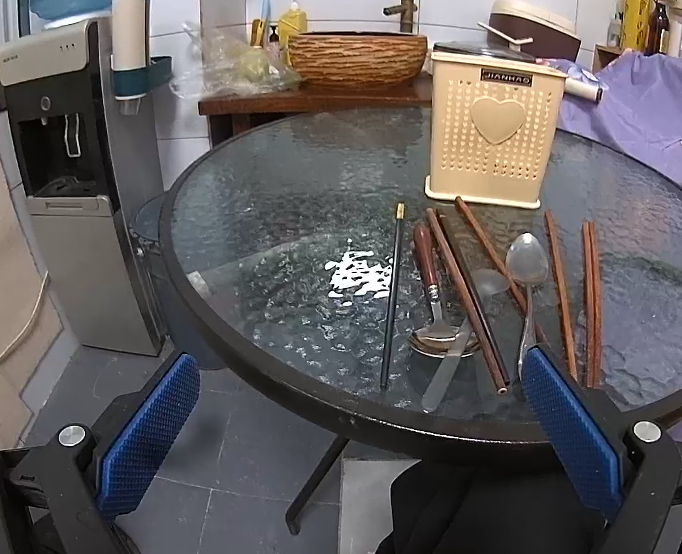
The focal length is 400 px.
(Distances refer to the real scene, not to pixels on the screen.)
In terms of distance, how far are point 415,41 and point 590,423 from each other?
39.65 inches

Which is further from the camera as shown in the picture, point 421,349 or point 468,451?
point 421,349

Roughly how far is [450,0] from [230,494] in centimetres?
156.1

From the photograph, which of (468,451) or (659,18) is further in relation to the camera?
(659,18)

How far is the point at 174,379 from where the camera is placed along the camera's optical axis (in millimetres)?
98

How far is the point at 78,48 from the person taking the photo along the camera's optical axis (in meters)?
0.60

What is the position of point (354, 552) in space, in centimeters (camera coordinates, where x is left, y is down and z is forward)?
(-1.8, 55.5, 66.5)

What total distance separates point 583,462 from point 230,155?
1.870 feet

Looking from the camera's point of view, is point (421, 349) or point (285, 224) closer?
point (421, 349)

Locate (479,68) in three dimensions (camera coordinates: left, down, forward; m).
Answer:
(-0.132, -0.199, 0.331)

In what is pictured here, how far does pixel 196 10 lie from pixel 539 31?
3.144ft

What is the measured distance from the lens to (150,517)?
0.72 m

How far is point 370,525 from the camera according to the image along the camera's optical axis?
715 millimetres

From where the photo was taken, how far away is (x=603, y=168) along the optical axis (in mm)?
530

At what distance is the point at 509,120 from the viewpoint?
0.35 meters

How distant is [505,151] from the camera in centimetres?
37.7

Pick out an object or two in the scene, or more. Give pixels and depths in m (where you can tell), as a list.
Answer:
- wooden-handled spoon (429,284): 0.297 m
- water dispenser (70,160)
- round glass table (266,212)
- steel spoon (527,271): 0.299 m
- black chopstick (393,292): 0.296 m
- knife (449,364): 0.212 m

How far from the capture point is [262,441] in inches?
36.05
